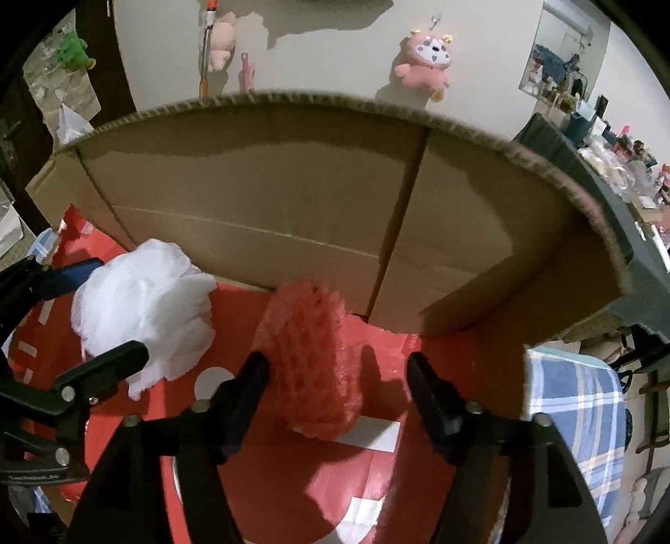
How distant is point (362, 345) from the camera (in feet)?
0.569

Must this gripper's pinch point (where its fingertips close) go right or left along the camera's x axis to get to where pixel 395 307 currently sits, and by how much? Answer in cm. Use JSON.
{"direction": "right", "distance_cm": 3.6}

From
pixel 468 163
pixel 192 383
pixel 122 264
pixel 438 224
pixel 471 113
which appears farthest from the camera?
pixel 471 113

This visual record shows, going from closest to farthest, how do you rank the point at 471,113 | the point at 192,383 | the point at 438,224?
the point at 438,224 < the point at 192,383 < the point at 471,113

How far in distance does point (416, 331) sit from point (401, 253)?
0.079m

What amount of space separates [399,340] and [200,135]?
6.78 inches

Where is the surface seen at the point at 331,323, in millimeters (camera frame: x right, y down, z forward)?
(-2, 17, 132)

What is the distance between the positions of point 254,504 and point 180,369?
0.101m

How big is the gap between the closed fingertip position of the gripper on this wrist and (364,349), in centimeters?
4.7

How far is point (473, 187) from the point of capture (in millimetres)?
78

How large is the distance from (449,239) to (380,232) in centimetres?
3.1

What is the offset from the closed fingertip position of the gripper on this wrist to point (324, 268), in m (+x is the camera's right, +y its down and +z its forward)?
(-0.008, -0.049, 0.015)

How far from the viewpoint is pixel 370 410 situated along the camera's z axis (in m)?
0.153

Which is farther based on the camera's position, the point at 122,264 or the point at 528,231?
the point at 122,264

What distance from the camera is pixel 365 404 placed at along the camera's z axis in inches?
6.10

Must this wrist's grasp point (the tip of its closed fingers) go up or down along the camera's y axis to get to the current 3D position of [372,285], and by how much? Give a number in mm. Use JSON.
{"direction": "up", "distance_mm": 40}

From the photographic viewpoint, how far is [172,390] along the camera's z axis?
0.487 ft

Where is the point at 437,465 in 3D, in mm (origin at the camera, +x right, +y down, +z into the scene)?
(63, 109, 124)

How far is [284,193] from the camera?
0.349 feet

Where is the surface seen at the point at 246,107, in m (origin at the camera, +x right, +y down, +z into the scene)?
(-0.033, -0.068, 0.074)

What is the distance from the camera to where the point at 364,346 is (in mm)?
173

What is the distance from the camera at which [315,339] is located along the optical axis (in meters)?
0.129

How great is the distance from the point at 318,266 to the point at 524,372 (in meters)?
0.124

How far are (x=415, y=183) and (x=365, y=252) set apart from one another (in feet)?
0.156

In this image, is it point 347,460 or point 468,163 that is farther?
point 347,460

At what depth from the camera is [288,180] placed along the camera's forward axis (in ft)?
0.328

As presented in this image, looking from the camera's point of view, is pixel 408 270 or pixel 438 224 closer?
pixel 438 224
